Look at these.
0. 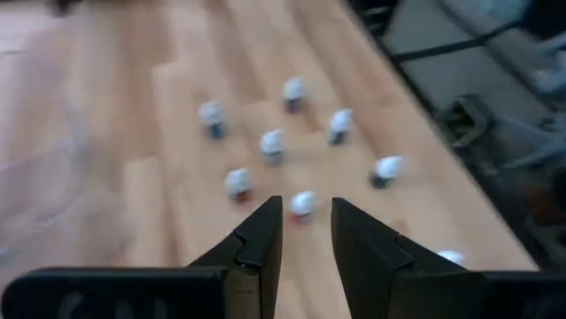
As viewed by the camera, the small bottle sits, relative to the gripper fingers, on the right.
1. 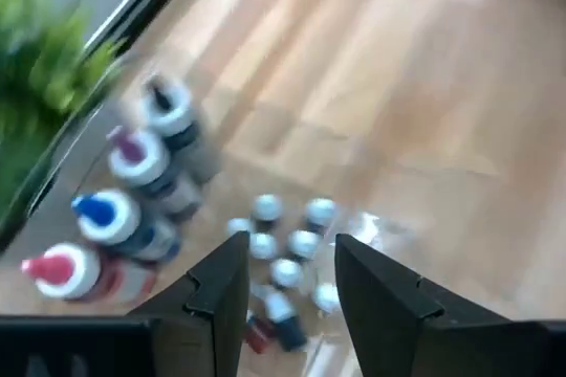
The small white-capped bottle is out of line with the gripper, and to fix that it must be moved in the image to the right.
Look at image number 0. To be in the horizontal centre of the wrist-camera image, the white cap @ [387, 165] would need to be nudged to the left.
